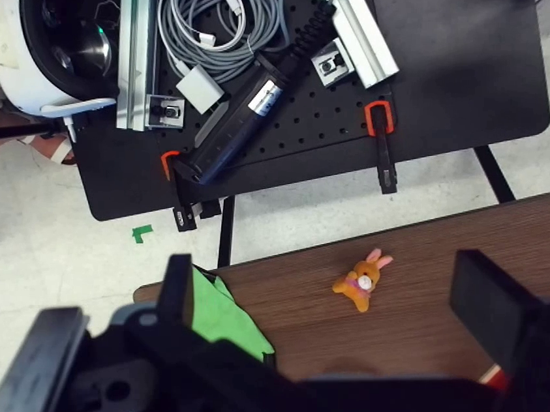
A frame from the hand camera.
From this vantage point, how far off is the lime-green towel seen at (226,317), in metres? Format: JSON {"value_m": 0.743}
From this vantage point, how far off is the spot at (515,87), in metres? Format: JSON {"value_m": 0.541}
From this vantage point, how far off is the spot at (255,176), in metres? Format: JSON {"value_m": 0.629}
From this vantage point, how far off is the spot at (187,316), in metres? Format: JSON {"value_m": 0.134}
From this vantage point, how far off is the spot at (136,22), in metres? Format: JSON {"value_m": 0.566}
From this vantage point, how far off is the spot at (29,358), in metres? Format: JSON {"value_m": 0.095}
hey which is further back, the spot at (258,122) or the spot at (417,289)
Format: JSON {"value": "spot at (417,289)"}
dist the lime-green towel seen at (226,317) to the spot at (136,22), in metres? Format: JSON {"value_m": 0.441}
